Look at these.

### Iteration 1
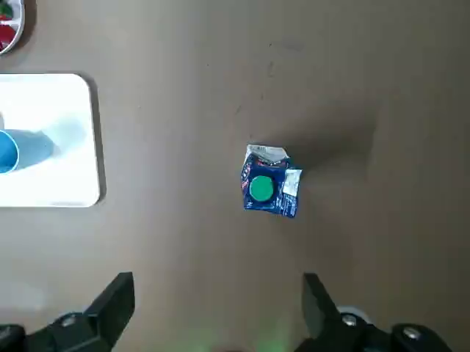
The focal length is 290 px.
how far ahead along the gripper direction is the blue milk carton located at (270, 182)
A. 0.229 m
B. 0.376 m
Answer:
A
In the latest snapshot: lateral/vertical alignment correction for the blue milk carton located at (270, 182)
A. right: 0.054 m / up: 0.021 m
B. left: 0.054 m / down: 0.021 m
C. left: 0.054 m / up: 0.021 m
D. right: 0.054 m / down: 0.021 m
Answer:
A

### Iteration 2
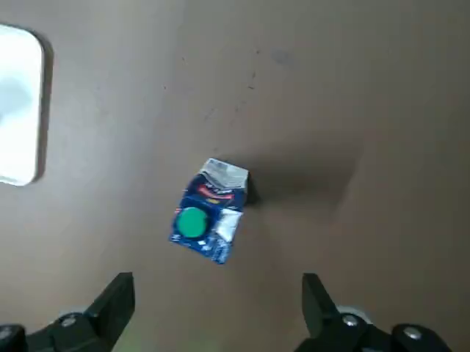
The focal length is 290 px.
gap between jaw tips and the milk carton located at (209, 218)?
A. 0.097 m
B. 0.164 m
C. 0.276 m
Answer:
B
